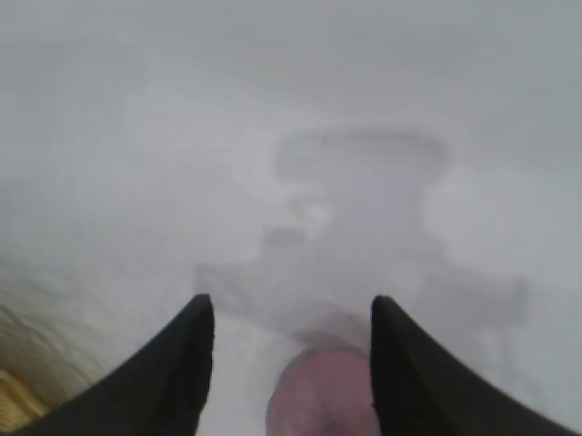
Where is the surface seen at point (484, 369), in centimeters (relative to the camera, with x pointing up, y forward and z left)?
(-8.6, 24.9, -10.1)

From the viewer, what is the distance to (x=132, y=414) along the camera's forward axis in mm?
70

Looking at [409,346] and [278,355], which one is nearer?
[409,346]

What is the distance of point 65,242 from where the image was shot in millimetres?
289

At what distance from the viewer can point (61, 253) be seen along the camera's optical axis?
28.9 cm

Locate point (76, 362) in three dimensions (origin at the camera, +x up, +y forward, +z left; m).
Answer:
(-0.095, 0.289, 0.133)

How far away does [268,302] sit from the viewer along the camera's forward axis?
268mm

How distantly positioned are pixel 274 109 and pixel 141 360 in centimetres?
19.7

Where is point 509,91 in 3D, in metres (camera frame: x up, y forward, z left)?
(0.061, 0.244, -0.112)

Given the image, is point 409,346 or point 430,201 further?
point 430,201

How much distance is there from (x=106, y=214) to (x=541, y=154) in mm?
246

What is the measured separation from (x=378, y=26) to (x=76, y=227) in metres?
0.212

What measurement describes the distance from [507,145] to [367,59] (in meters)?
0.087

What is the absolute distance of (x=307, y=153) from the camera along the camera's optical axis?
0.262 m

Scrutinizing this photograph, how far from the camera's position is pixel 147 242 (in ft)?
0.917

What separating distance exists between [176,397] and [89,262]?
22.3cm

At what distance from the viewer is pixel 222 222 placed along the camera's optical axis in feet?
0.890

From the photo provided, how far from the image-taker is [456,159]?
0.818 ft

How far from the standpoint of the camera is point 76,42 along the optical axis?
0.284m

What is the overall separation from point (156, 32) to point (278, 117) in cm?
8.9
